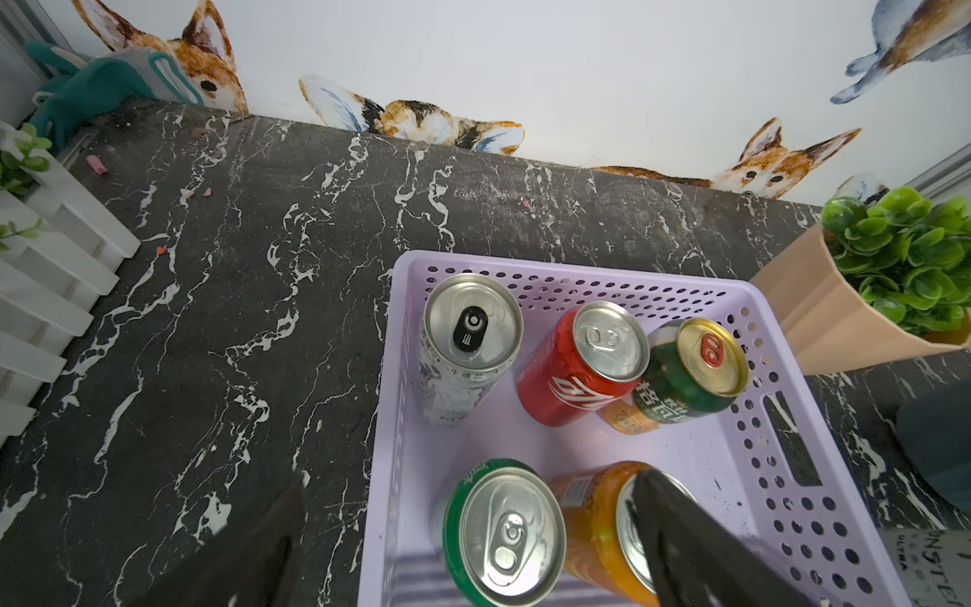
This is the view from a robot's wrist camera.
TCP-closest the orange can at (605, 551) or the green can at (497, 517): The green can.
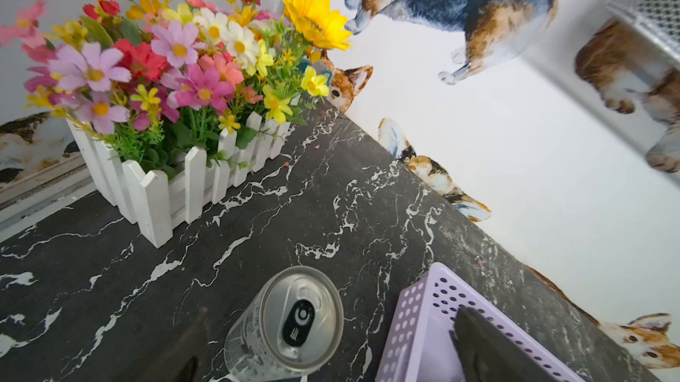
TCP-closest the white flower box at (157, 202) or the can at (284, 338): The can.
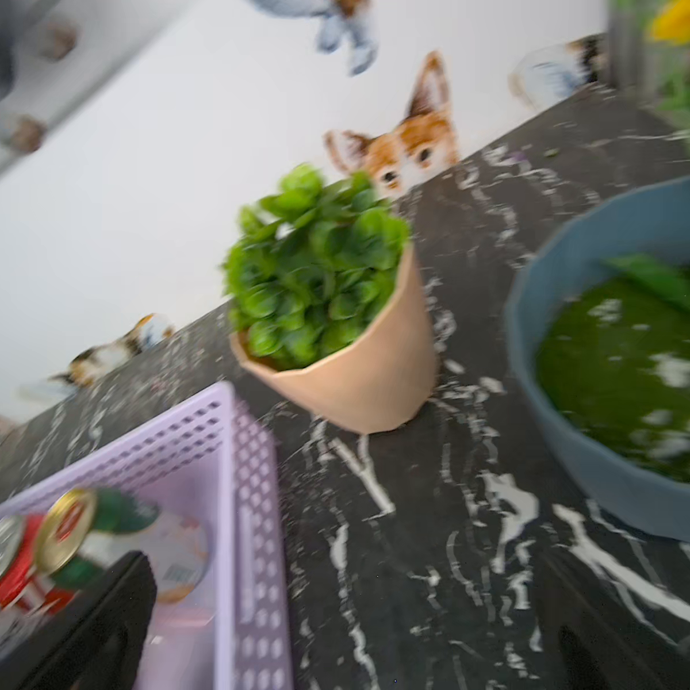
TCP-closest the green can at (101, 523) or the lilac basket at (196, 458): The green can.
